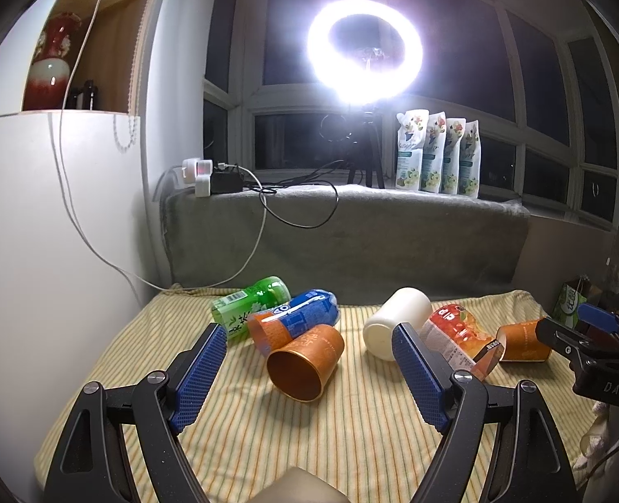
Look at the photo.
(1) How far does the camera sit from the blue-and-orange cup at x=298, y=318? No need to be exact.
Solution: 0.33 m
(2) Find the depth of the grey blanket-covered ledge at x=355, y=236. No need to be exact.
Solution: 0.47 m
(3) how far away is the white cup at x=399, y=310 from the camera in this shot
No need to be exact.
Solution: 0.31 m
